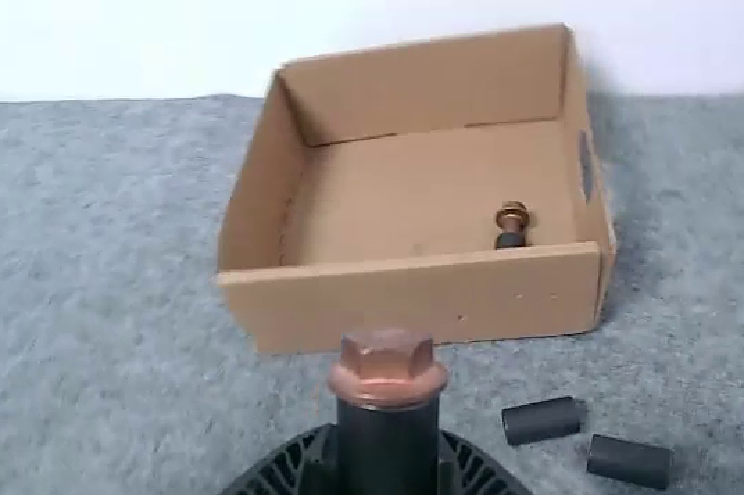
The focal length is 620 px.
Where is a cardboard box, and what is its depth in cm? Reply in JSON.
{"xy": [387, 153], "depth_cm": 44.0}
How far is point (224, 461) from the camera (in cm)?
32.6
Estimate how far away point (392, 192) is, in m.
0.42
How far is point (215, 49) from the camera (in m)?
0.49
